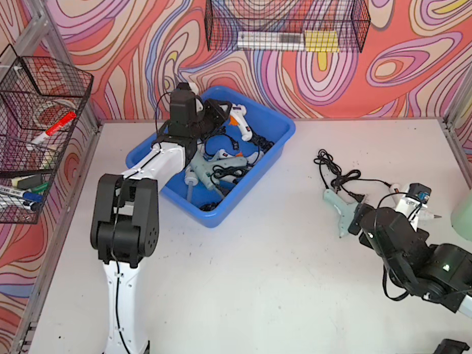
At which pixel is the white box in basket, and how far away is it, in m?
(279, 41), 0.849 m
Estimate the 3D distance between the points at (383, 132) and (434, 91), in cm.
20.1
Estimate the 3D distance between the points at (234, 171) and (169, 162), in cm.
34.2
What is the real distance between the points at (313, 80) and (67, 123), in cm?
70.8
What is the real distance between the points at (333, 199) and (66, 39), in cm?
85.3
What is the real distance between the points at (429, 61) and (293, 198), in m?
0.57
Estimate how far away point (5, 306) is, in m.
0.83
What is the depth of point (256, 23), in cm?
102.7
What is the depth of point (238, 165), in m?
1.05
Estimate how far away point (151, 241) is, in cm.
61.0
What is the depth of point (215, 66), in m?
1.12
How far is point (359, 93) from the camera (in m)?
1.19
